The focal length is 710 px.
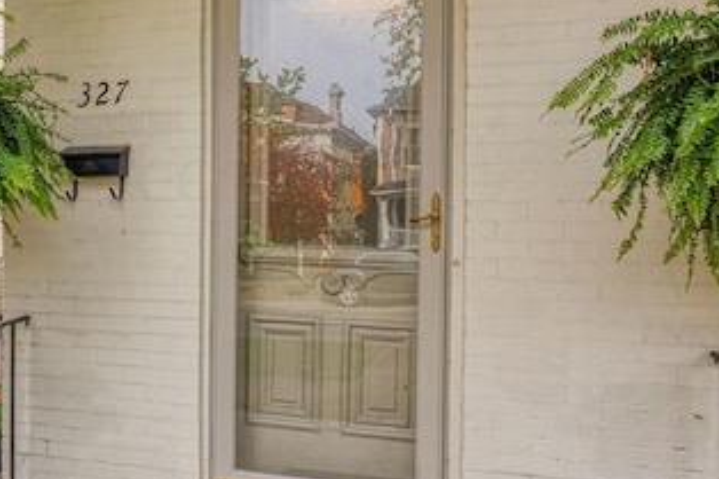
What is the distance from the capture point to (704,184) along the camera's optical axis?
1653 mm

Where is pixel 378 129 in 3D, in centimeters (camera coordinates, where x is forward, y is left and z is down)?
(276, -7, -43)

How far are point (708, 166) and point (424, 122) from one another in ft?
3.98

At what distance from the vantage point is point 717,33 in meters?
1.62

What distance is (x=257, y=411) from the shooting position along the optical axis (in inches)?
117

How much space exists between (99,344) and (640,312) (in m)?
2.05

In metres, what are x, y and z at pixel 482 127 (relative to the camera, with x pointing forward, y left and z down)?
(2.57, -0.42, -0.40)

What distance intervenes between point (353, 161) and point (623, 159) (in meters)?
1.23

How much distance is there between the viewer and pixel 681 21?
165cm

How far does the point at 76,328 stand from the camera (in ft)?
9.64

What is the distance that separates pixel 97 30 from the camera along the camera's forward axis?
9.29 feet

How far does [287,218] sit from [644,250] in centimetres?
129

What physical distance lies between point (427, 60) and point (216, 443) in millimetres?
1727

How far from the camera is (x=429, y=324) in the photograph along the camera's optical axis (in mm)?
2738

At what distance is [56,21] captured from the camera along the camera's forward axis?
2860 millimetres

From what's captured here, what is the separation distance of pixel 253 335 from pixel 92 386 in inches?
27.9

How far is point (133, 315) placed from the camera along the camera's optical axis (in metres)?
2.89

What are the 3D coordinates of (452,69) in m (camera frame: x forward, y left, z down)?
(2.65, -0.34, -0.63)
